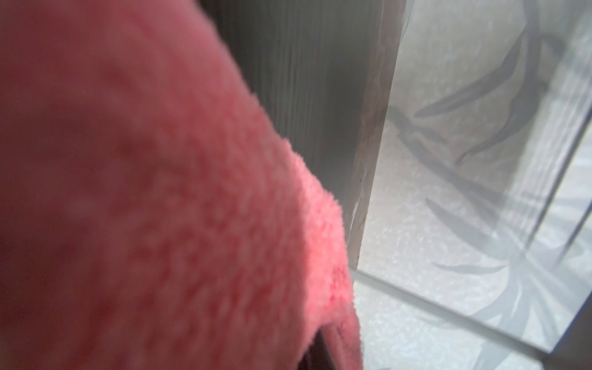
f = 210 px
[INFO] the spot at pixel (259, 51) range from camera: 7.4 centimetres.
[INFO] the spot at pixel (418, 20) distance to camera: 30.7 centimetres.
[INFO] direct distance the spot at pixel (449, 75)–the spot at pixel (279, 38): 34.4 centimetres.
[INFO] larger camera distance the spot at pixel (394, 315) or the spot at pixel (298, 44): The spot at pixel (394, 315).
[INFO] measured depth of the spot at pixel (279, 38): 7.9 centimetres.
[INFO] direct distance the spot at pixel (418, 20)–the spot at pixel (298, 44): 33.4 centimetres.
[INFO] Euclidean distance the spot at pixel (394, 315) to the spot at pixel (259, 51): 54.2 centimetres.
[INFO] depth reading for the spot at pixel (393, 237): 40.9 centimetres.
